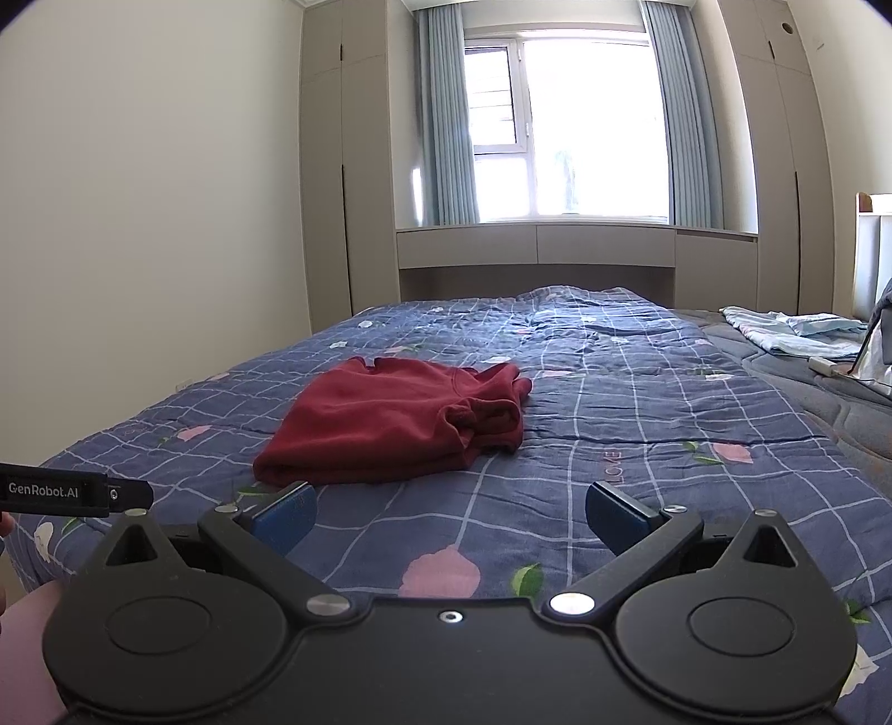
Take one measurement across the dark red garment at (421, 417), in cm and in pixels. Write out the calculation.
Actual size ≈ 22.6 cm
Endpoints: (282, 423), (521, 413)
Apparent size = √((521 − 282)² + (423 − 413)²) = 239 px
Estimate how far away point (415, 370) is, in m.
0.51
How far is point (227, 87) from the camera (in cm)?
128.9
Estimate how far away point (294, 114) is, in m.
1.80
